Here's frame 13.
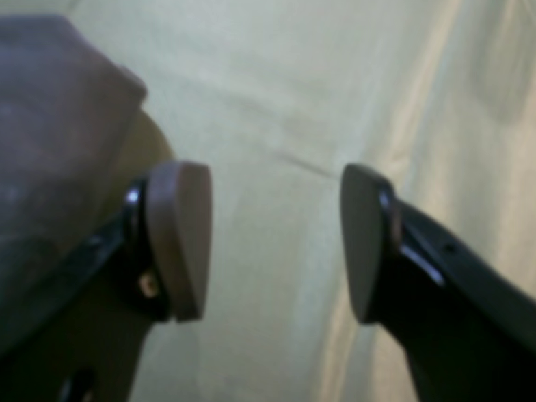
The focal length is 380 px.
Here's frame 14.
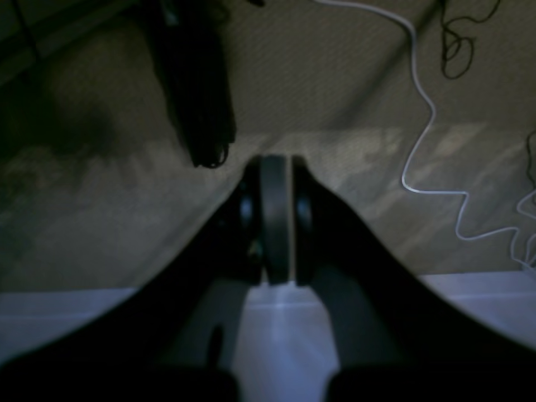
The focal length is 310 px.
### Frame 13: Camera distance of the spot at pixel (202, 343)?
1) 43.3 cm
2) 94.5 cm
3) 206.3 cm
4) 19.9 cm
4) 19.9 cm

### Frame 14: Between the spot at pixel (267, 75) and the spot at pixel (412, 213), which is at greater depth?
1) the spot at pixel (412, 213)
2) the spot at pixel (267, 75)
1) the spot at pixel (412, 213)

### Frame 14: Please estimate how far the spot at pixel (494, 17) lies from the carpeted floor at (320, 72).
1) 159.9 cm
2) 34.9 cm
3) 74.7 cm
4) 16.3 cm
2) 34.9 cm

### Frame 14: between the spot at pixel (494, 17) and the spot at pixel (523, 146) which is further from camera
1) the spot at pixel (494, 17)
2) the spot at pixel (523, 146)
2) the spot at pixel (523, 146)

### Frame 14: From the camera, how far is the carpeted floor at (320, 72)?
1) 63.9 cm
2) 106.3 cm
1) 63.9 cm

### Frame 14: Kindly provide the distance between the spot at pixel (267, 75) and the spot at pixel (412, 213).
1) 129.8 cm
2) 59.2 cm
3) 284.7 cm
2) 59.2 cm

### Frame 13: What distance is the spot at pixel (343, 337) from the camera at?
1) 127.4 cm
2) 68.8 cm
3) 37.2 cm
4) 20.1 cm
4) 20.1 cm

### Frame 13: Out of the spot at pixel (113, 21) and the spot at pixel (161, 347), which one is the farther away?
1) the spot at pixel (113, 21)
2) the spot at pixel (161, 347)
1) the spot at pixel (113, 21)

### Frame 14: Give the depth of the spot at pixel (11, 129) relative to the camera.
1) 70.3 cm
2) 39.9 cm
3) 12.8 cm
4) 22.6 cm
1) 70.3 cm

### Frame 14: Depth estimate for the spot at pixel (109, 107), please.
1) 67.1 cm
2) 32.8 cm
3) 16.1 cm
1) 67.1 cm

